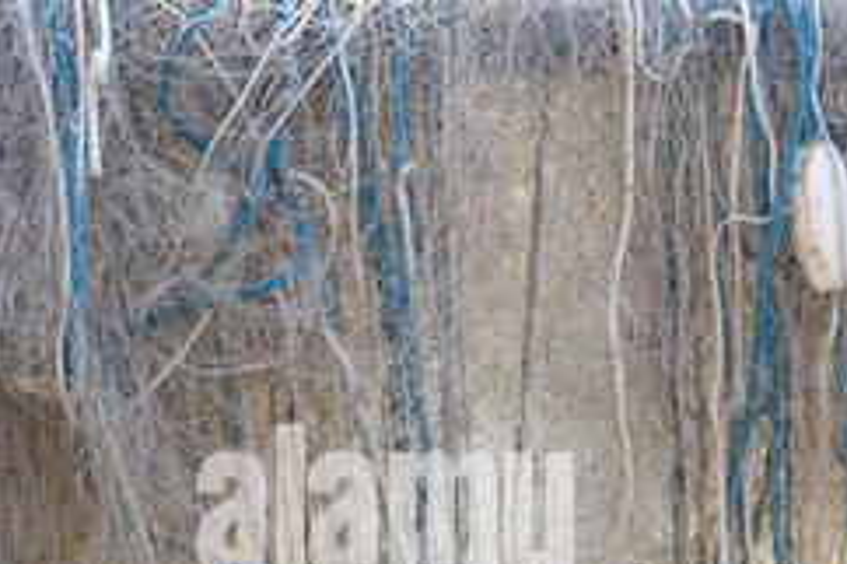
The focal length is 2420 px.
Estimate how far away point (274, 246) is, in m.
2.173
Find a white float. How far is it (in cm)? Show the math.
Location: (824, 218)
Edge pixels: (817, 141), (834, 289)
Size in the image = √((834 − 817)² + (289 − 141)²) = 149 px
True size ≈ 13.0 cm
Distance from the camera = focal length × true size ÷ size in the image = 2420 × 13.0 ÷ 149 = 211.1 cm
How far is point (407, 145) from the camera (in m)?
2.175
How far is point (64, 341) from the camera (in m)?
2.117
